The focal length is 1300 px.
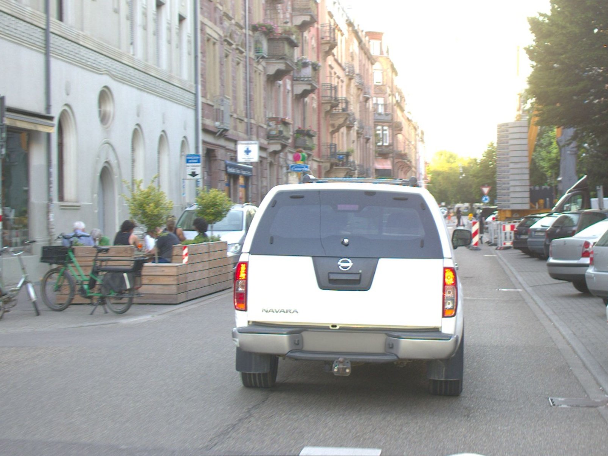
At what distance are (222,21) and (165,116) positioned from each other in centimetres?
877

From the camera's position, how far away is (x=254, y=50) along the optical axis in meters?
50.9

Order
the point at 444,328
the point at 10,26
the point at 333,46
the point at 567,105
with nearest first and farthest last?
1. the point at 444,328
2. the point at 10,26
3. the point at 567,105
4. the point at 333,46

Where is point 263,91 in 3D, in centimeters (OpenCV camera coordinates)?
(-163, -548, 5267)

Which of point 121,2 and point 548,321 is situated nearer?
point 548,321

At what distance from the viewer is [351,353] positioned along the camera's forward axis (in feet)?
32.0

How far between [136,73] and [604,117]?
1649cm

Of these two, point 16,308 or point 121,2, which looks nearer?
point 16,308

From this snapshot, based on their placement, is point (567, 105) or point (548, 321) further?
point (567, 105)

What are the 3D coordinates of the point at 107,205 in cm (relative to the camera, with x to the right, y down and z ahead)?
(-462, -53, 3061)

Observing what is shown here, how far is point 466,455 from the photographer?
8.28m

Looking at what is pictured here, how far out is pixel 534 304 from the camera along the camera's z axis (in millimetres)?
21464

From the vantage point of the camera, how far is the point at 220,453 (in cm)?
824

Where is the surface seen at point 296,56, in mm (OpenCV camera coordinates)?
(-306, -7469, 56863)

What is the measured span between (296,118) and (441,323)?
48022 millimetres

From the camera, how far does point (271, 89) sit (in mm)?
54784

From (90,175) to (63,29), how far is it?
3.59 meters

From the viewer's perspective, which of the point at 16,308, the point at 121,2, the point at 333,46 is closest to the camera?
the point at 16,308

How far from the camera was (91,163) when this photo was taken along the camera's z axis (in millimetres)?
29206

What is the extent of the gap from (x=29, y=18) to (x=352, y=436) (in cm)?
1798

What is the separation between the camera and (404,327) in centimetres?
970

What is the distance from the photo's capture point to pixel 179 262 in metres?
20.5

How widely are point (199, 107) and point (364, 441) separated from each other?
107ft
